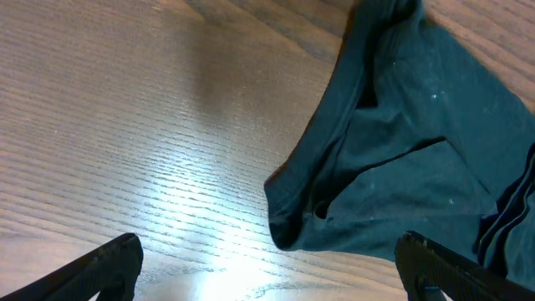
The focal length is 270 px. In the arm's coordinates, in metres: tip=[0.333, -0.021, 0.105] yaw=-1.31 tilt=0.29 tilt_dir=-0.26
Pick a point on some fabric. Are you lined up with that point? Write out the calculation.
Fabric: pixel (405, 162)
Going straight down, the gripper lands at: (246, 164)
Gap right in the image: about 0.132 m
Gap up in the image: about -0.001 m
Image right, in the arm's axes = (cos(yaw), sin(yaw)) = (cos(-1.31), sin(-1.31)) = (0.258, -0.966)
Image up, in the arm's axes = (-sin(yaw), cos(yaw)) = (0.966, 0.258)
Move = gap right * image right + gap up * image up = 0.132 * (0.258, -0.966) + (-0.001) * (0.966, 0.258) = (0.033, -0.128) m
Target = tip + move = (0.333, -0.021) + (0.033, -0.128) = (0.366, -0.149) m
Length of the move = sqrt(0.033^2 + (-0.128)^2) = 0.132 m
Lined up (within 0.02 m)? 0.132 >= 0.02, so no
